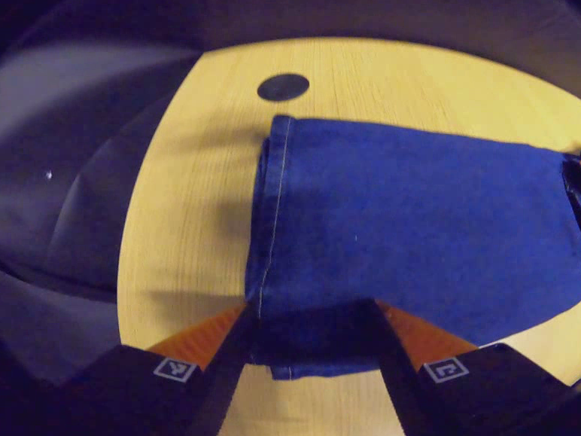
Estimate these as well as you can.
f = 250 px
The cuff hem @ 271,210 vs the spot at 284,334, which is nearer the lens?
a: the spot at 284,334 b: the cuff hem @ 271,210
a: the spot at 284,334
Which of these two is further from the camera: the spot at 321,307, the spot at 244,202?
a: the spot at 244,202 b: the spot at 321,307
a: the spot at 244,202
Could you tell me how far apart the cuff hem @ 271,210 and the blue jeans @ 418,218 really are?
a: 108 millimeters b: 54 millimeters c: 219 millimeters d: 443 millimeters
a: 108 millimeters
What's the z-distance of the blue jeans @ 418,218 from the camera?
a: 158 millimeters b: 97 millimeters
a: 158 millimeters
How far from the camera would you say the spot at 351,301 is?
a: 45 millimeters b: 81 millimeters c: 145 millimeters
c: 145 millimeters
